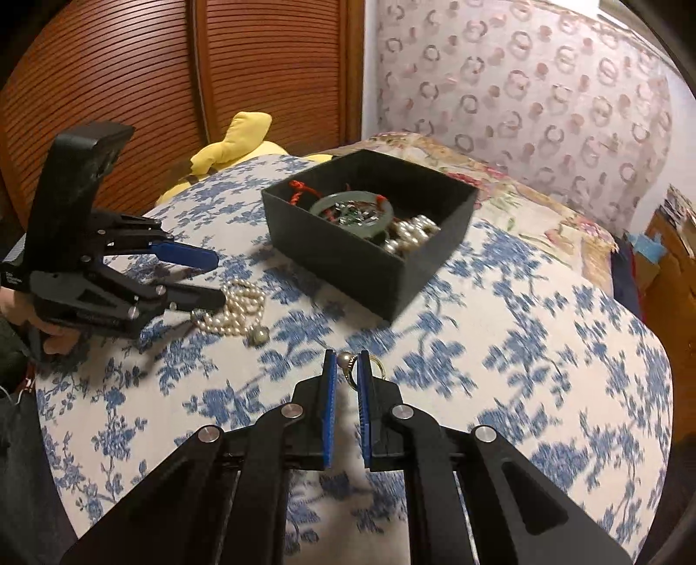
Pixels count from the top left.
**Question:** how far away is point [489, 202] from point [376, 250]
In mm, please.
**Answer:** 965 millimetres

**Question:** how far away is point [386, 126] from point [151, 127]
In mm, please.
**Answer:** 1944 millimetres

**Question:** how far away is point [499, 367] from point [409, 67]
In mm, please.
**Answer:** 2254 millimetres

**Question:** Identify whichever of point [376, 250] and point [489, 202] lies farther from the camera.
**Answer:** point [489, 202]

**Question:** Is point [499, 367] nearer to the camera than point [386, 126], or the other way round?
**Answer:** point [499, 367]

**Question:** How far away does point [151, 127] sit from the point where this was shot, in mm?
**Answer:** 536 millimetres

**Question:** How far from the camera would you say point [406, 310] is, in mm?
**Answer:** 184 millimetres

